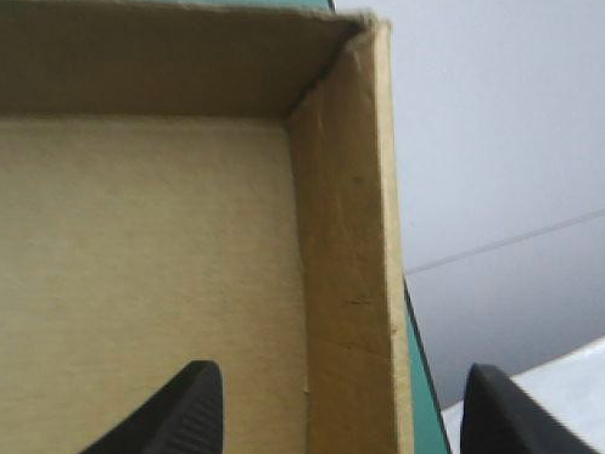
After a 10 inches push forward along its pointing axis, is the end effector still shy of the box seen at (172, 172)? no
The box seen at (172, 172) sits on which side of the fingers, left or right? Left for the box seen at (172, 172).
